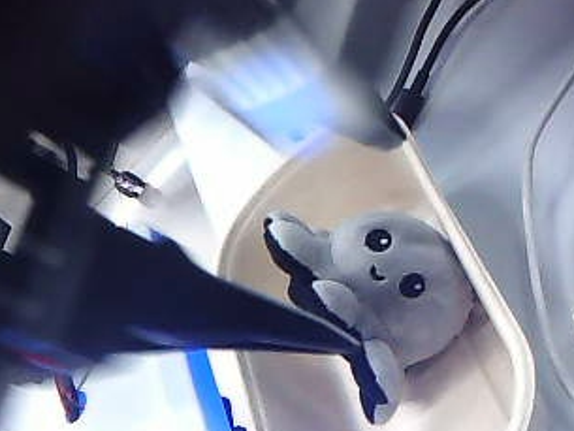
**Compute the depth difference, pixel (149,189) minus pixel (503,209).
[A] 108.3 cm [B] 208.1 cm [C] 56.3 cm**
B

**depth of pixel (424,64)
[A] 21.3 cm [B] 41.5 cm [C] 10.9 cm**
B

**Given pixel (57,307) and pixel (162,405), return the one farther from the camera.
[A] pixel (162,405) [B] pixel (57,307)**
A

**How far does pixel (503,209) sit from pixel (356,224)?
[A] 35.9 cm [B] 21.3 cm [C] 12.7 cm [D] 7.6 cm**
D

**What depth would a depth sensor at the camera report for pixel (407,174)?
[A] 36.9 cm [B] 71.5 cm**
A

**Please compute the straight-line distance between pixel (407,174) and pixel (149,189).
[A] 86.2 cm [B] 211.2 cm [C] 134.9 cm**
B

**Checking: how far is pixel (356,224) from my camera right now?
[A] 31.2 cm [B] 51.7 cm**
A

